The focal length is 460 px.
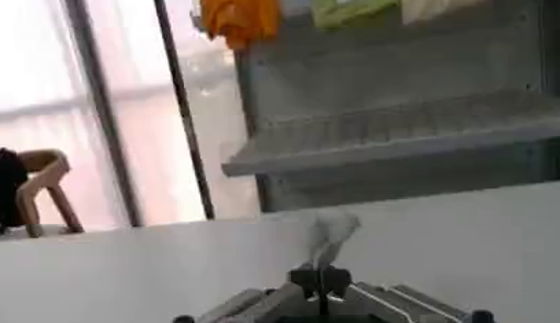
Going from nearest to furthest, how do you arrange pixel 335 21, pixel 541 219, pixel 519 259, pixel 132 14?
pixel 519 259, pixel 541 219, pixel 335 21, pixel 132 14

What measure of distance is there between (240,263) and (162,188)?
1.542 metres

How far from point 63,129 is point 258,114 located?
991 millimetres

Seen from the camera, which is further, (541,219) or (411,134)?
(411,134)

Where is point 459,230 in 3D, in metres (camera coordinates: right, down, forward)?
(0.182, 0.070, 0.448)

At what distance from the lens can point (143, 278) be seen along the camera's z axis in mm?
485

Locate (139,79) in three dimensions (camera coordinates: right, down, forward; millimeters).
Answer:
(-549, -321, 1834)

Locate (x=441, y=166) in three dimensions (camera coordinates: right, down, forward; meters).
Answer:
(0.499, 0.018, 1.378)

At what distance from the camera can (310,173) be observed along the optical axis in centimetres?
147.8

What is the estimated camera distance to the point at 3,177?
179.8 centimetres

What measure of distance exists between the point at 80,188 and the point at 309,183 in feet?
3.756

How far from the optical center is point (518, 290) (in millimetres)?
333

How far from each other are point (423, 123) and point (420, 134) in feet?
0.286

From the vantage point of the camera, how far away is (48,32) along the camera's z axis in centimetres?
189.2

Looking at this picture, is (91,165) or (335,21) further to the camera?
(91,165)

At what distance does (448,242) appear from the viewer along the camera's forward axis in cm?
42.6

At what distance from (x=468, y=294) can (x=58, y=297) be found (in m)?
0.403

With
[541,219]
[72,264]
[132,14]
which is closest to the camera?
[541,219]

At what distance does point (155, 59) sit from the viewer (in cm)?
179.2

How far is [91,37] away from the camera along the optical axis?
184.0 cm

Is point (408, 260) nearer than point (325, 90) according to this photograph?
Yes

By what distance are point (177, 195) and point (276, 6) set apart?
1.100m

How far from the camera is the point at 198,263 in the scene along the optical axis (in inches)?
19.41
